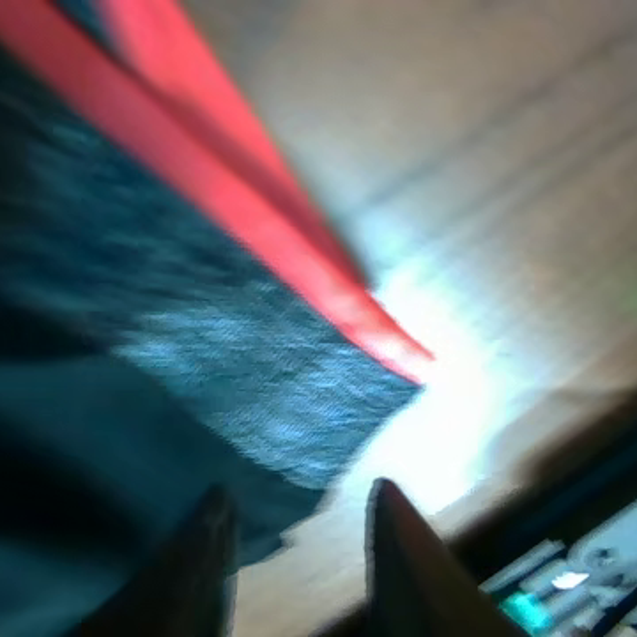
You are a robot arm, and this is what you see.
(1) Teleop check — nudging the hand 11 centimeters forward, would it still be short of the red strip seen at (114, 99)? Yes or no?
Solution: No.
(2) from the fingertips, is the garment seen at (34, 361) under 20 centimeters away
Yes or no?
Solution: Yes.
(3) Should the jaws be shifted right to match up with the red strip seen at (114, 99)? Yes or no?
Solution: No.
